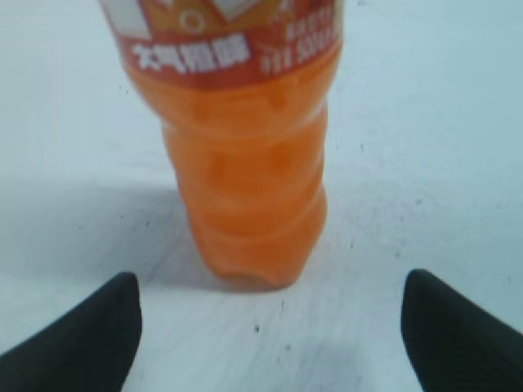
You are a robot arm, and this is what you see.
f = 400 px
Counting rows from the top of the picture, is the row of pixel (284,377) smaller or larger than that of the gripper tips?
larger

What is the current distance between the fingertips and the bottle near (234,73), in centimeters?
6.8

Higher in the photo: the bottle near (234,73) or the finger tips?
the bottle near (234,73)

